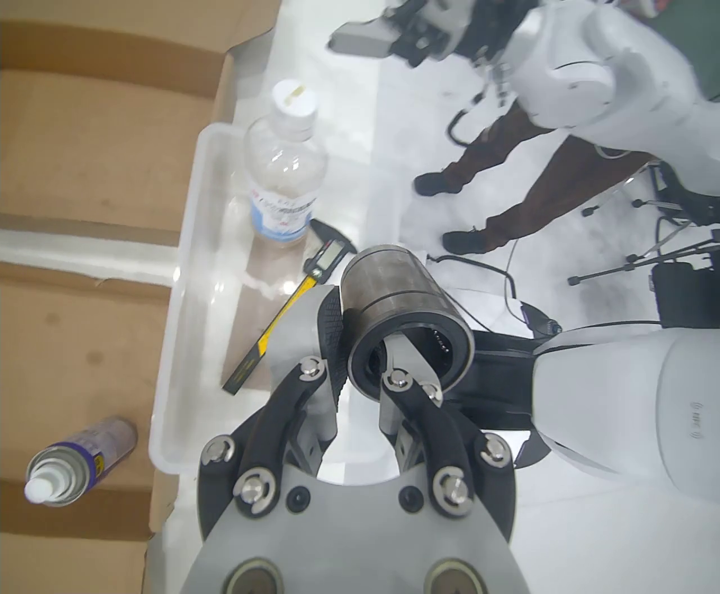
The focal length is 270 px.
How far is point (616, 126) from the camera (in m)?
0.264
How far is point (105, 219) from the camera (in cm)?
27.7
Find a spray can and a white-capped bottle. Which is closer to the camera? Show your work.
Spray can: at (73, 464), depth ≈ 17.3 cm
White-capped bottle: at (286, 163), depth ≈ 20.2 cm
Compare the depths: 17.3 < 20.2
Closer: spray can
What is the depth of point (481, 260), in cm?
132.0
